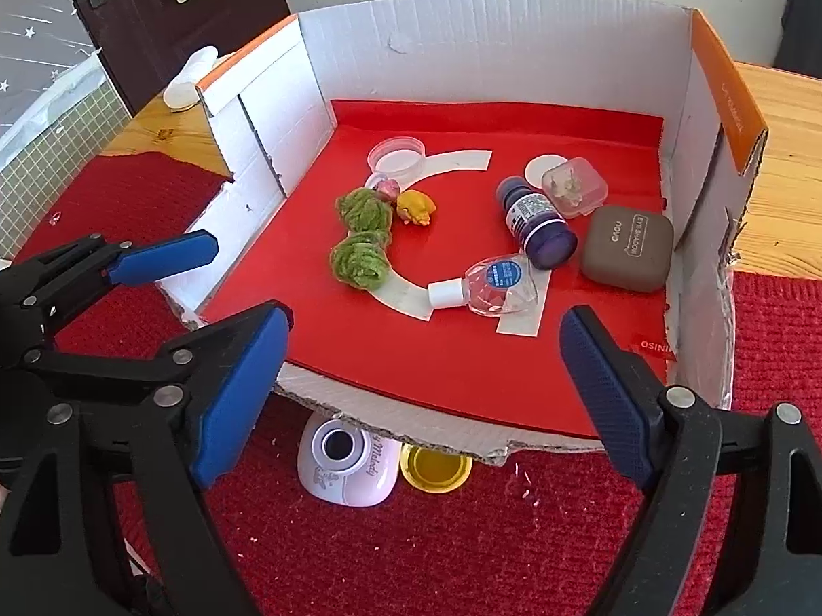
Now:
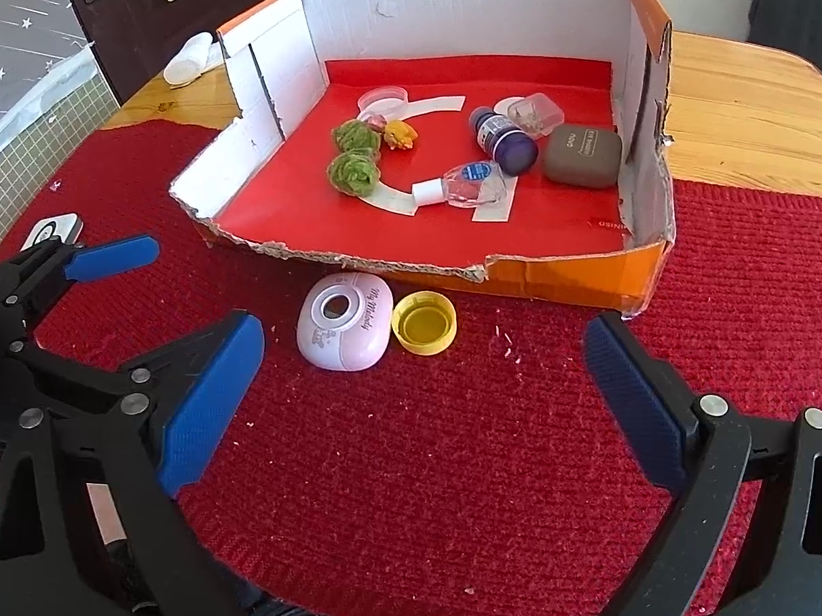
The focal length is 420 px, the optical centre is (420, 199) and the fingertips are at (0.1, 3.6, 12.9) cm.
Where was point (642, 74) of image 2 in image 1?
[708, 155]
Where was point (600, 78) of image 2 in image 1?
[648, 135]
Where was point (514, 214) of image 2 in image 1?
[544, 327]
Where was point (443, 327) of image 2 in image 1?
[457, 466]
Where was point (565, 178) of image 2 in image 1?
[606, 279]
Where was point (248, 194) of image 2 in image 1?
[242, 272]
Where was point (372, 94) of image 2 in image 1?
[385, 145]
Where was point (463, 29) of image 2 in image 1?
[490, 71]
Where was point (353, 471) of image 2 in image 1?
[359, 598]
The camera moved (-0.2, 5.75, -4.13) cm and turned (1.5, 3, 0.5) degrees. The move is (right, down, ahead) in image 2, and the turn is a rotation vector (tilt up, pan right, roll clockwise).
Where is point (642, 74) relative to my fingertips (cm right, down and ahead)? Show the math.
Match in image 1: (708, 155)
Lens distortion: too large to triangulate
Depth by eye ≈ 21.7 cm
Right of the camera ≈ 13.2 cm
Down from the camera ≈ -7.4 cm
Offset = (right, down, depth) - fingertips = (13.2, -7.4, 21.7) - (0.1, 3.6, 12.9) = (13.1, -11.0, 8.8) cm
Between the fingers? no
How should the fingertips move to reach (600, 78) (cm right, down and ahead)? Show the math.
Match in image 1: (648, 135)
Lens distortion: too large to triangulate
Depth by eye ≈ 30.1 cm
Right of the camera ≈ 14.2 cm
Down from the camera ≈ -9.6 cm
Offset = (right, down, depth) - fingertips = (14.2, -9.6, 30.1) - (0.1, 3.6, 12.9) = (14.1, -13.2, 17.2) cm
Between the fingers? no
